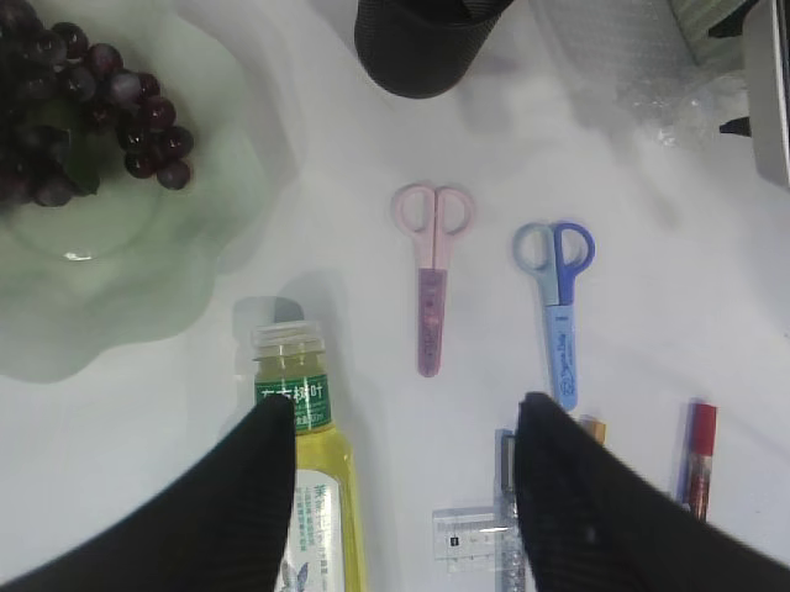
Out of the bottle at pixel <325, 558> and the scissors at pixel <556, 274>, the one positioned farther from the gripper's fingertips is the scissors.
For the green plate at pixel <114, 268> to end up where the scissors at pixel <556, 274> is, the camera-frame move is 27.2 centimeters to the right, 0.4 centimeters down and 3.9 centimeters forward.
